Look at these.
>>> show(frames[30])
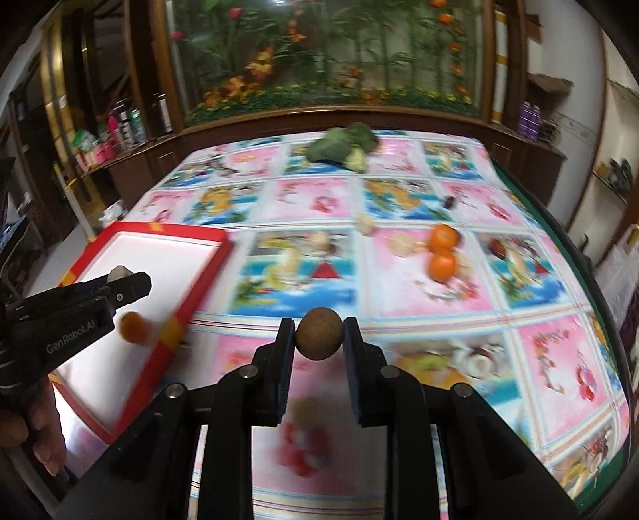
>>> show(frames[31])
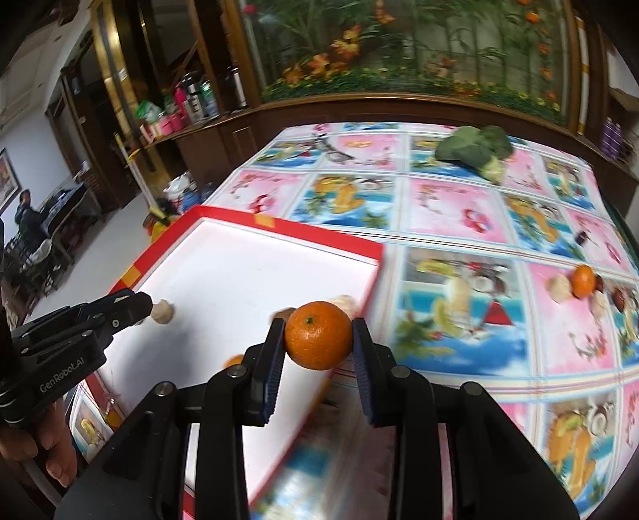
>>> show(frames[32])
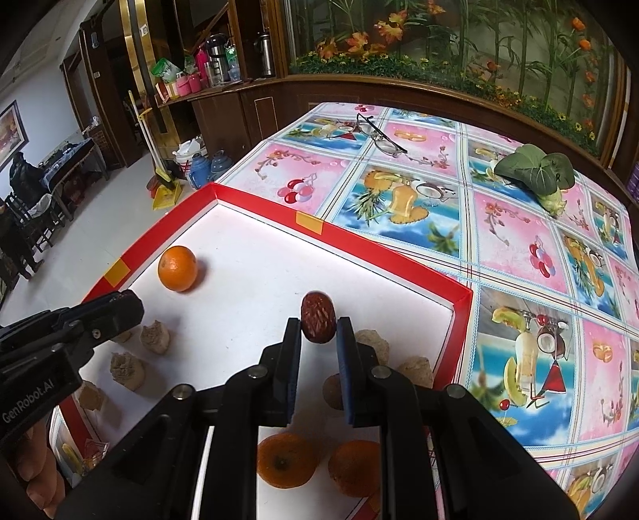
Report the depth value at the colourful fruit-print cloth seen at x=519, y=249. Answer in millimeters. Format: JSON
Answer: {"answer_mm": 187}
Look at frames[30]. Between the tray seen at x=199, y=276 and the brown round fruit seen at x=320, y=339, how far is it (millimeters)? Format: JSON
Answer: {"answer_mm": 159}
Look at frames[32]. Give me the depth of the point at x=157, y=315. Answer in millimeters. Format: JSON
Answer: {"answer_mm": 161}
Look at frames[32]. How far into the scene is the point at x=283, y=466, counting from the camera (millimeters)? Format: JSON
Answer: {"answer_mm": 82}
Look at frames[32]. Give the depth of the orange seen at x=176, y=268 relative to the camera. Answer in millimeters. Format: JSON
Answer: {"answer_mm": 156}
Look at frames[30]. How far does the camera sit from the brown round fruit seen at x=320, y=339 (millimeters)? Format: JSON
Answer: {"answer_mm": 109}
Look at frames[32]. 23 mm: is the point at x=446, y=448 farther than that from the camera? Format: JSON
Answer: {"answer": true}
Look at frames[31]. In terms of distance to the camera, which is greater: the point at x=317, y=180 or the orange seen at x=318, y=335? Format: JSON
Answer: {"answer": "point at x=317, y=180"}
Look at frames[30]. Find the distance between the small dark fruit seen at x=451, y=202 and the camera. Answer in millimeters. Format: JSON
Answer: {"answer_mm": 306}
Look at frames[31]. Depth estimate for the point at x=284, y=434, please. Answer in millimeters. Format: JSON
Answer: {"answer_mm": 131}
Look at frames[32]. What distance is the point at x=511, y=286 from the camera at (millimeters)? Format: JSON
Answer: {"answer_mm": 163}
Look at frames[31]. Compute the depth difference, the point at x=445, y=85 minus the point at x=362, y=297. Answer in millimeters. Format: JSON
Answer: {"answer_mm": 591}
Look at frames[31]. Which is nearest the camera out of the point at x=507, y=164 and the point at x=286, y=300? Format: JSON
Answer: {"answer": "point at x=286, y=300"}
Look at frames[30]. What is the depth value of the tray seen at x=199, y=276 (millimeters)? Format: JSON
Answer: {"answer_mm": 217}
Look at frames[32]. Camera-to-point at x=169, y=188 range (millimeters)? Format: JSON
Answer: {"answer_mm": 1583}
